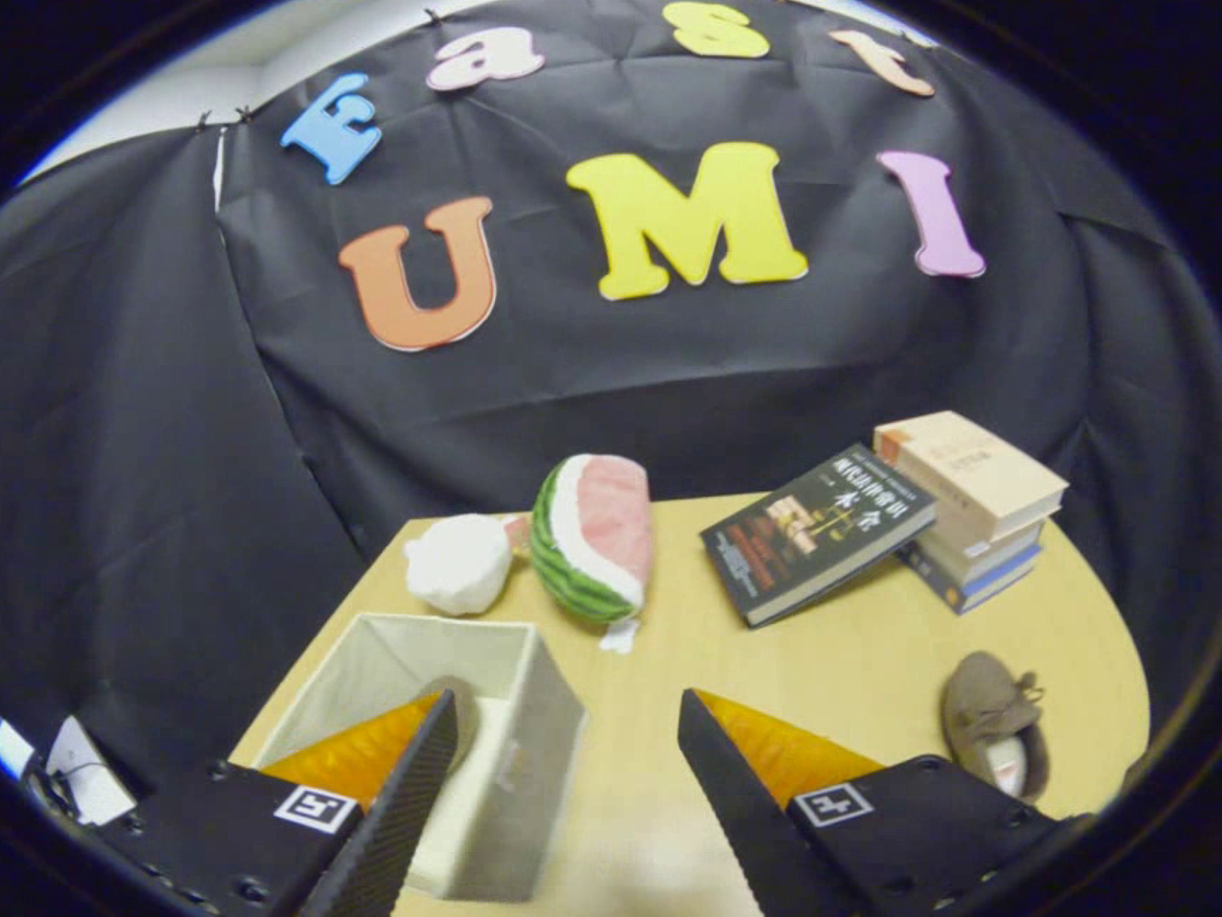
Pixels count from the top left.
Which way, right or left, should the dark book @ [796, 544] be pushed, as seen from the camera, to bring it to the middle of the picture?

Left.

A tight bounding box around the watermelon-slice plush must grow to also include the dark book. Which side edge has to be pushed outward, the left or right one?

Right.

